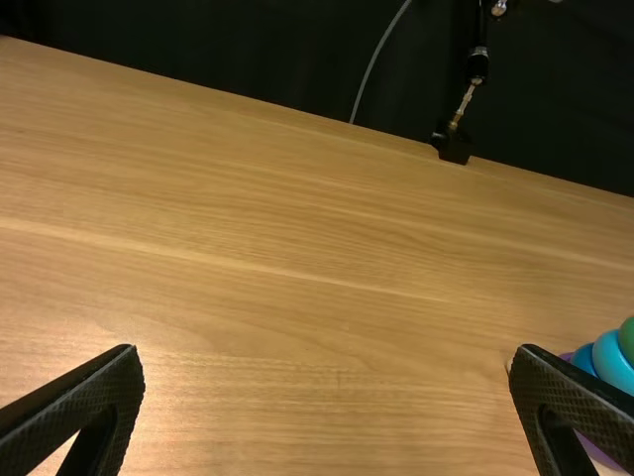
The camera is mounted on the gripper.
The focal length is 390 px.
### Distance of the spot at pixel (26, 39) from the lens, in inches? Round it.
23 in.

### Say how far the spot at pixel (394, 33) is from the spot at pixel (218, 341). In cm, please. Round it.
54 cm.

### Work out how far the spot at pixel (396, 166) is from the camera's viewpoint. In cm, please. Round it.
53 cm.

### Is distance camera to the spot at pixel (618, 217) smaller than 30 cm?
No.

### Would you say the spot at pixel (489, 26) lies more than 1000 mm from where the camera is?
No.

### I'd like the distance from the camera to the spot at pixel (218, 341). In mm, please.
250 mm.

